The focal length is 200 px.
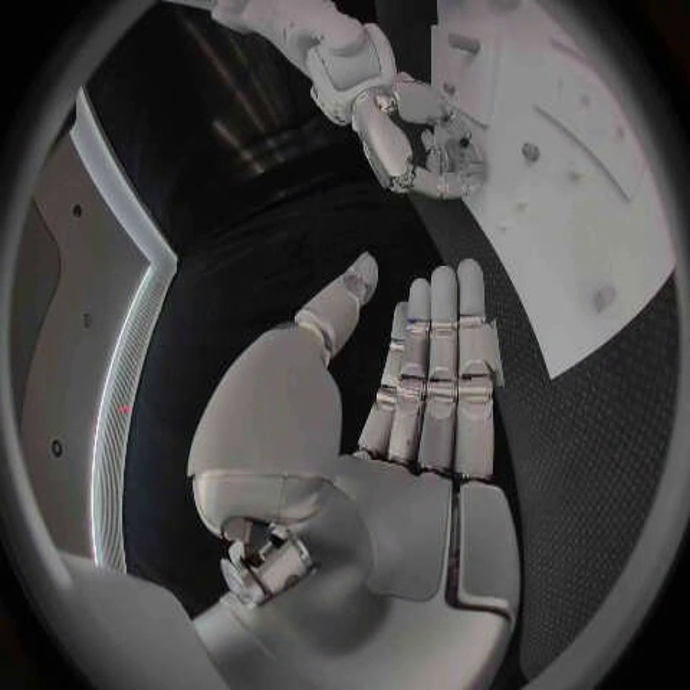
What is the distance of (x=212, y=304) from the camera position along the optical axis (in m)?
1.05

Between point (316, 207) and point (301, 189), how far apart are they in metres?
0.21

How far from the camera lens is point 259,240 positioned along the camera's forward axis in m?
1.19

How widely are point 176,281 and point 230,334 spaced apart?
1.09 meters

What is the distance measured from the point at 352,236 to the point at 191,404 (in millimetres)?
1119

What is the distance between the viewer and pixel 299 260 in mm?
1007

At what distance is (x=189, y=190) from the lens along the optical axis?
3.120 ft

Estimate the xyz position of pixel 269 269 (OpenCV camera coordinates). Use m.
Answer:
(-0.444, -0.343, 1.034)

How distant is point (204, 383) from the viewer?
2.723ft

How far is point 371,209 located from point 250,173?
84.5cm

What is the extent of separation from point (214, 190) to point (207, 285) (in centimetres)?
56.0

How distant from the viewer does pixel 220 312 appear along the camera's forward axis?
1.00m

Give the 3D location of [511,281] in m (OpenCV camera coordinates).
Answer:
(0.212, -0.066, 0.195)

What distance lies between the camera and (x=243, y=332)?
894 mm

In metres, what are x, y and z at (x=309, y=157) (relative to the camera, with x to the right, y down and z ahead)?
(-0.247, -0.984, 1.047)

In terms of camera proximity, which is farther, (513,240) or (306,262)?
(306,262)

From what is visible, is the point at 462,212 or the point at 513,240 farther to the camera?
the point at 462,212

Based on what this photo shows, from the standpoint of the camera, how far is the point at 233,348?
870 millimetres

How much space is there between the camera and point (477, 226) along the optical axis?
234mm

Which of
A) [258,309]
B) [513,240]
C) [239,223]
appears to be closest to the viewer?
[513,240]

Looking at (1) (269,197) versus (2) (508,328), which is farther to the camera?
(1) (269,197)

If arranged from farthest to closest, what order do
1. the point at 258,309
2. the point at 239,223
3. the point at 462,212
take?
the point at 239,223, the point at 258,309, the point at 462,212

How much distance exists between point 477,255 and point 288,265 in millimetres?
957
